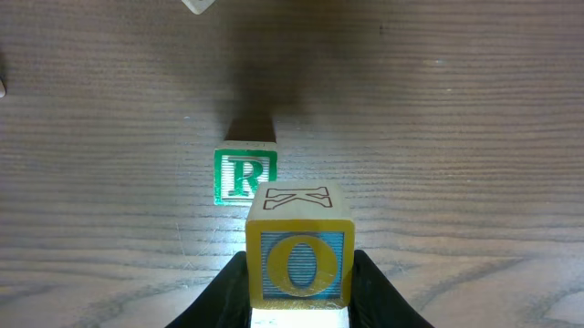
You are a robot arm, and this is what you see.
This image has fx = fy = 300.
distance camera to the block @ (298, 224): 8 centimetres.
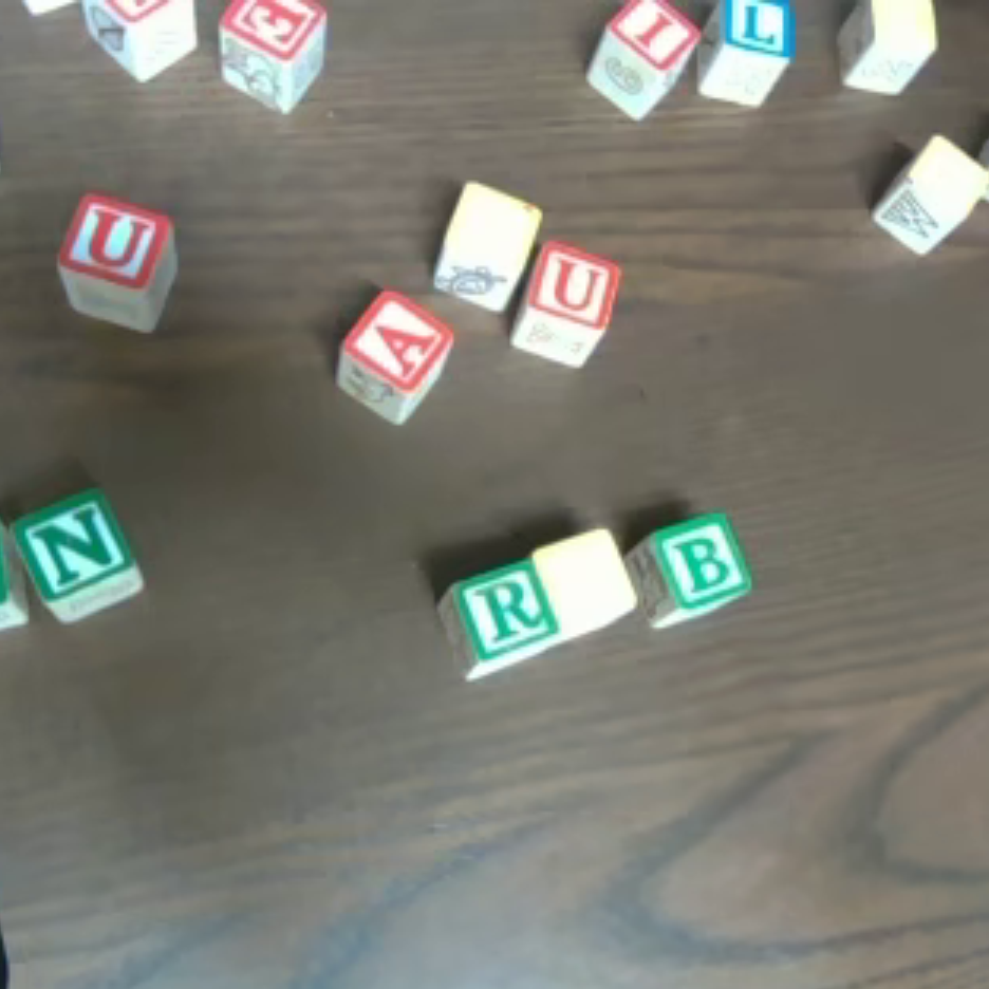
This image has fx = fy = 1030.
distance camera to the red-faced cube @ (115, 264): 34 centimetres.
